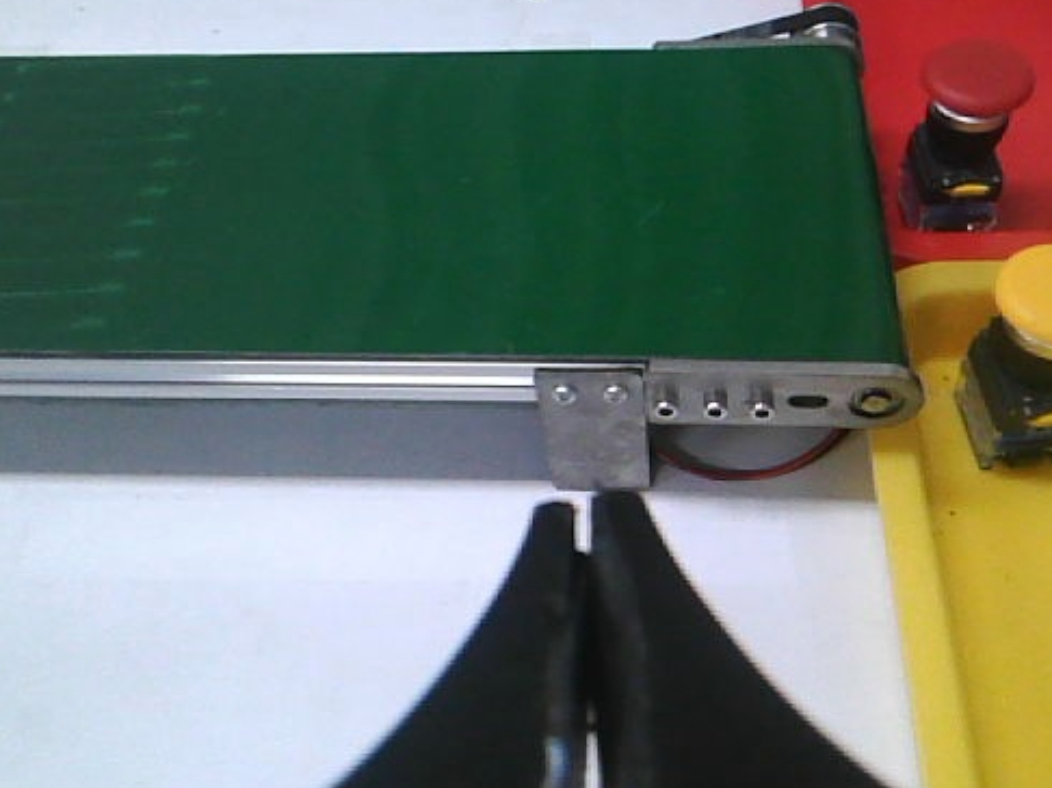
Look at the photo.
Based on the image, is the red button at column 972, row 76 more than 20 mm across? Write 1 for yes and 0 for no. 1
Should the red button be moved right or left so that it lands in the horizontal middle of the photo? left
